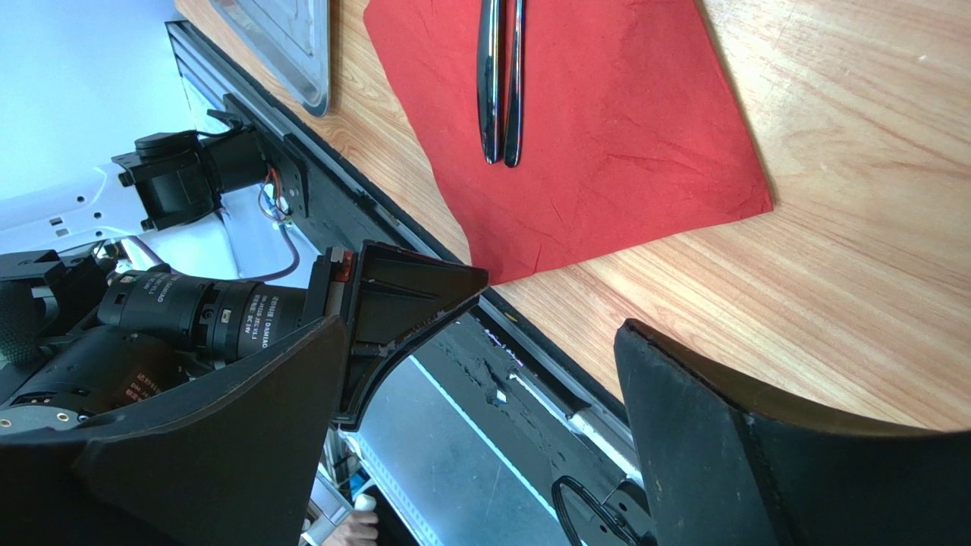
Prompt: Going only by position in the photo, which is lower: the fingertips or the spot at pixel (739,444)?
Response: the spot at pixel (739,444)

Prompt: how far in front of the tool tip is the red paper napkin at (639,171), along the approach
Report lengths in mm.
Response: 90 mm

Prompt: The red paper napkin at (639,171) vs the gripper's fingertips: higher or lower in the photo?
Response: higher

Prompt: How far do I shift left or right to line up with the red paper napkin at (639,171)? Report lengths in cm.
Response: right: 7.1 cm

